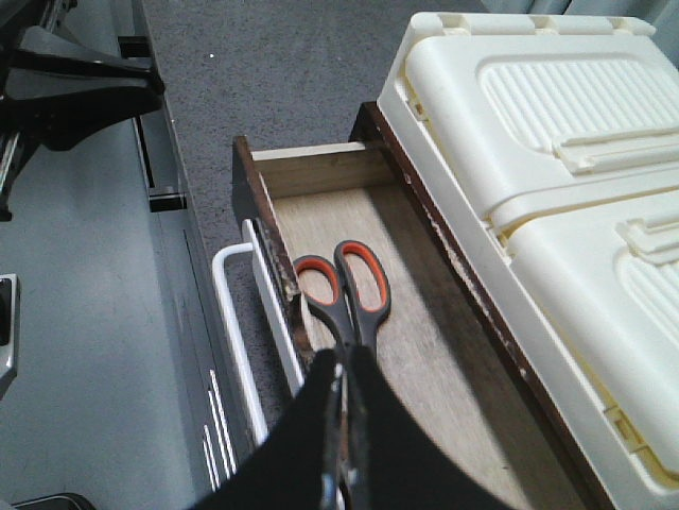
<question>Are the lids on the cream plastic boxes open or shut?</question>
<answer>The lids are shut.</answer>
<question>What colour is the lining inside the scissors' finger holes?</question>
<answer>Orange-red.</answer>
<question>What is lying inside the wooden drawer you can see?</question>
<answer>A pair of scissors is lying in the drawer.</answer>
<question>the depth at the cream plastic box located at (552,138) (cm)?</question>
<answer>roughly 32.6 cm</answer>
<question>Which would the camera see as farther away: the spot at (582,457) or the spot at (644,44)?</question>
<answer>the spot at (644,44)</answer>
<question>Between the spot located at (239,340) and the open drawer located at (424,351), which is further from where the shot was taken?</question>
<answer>the open drawer</answer>
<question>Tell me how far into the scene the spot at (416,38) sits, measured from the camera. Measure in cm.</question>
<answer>roughly 34.9 cm</answer>
